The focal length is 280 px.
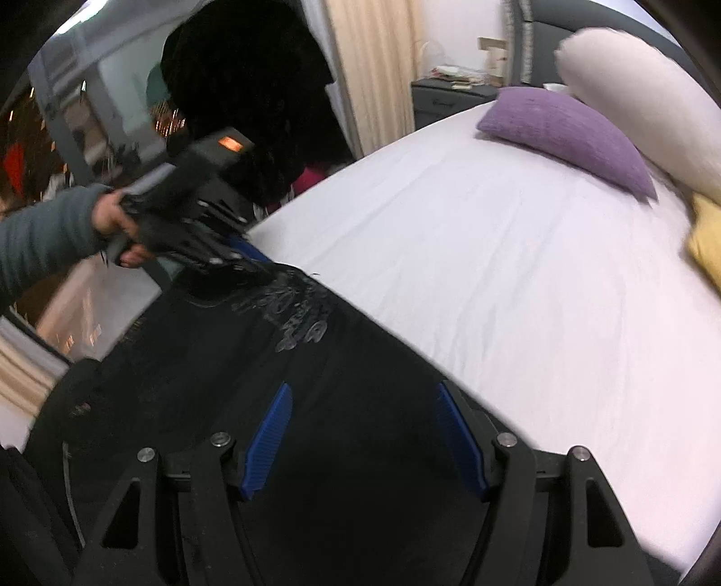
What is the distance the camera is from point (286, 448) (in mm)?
171

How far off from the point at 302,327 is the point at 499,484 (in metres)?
0.193

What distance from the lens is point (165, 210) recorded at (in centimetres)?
19.3

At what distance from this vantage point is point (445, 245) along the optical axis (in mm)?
271

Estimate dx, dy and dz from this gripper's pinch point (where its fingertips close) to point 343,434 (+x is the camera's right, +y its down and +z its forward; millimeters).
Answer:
(-13, 44, 43)

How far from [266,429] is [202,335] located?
0.625 ft

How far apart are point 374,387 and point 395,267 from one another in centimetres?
12.6

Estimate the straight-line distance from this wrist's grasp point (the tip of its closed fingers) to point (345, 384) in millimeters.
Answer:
66

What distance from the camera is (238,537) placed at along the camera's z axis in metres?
0.041

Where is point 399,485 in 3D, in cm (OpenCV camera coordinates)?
(2.4, 10.7, 14.7)

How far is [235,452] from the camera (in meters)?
0.071

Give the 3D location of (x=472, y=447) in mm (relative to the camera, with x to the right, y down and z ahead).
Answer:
(34, 41, 73)

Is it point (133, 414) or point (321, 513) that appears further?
point (133, 414)

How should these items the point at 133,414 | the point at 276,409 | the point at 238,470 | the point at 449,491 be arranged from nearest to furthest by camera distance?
the point at 238,470 → the point at 276,409 → the point at 449,491 → the point at 133,414

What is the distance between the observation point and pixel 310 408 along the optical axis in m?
0.187

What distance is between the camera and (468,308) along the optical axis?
0.224 meters

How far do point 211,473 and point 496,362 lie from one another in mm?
197

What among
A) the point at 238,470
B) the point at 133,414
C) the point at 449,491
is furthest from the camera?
the point at 133,414

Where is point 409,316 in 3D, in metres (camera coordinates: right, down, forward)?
(0.040, 0.003, 0.230)

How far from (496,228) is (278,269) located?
0.774 feet

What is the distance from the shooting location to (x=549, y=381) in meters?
0.172

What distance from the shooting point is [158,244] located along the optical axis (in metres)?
0.191

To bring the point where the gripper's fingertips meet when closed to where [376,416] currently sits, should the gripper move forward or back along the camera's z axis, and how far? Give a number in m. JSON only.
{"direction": "forward", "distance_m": 0.047}

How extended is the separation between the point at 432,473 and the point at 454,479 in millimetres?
15

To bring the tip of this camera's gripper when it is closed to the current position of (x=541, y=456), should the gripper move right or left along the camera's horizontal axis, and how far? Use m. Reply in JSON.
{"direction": "right", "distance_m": 0.056}

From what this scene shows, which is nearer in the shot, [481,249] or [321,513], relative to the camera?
[321,513]
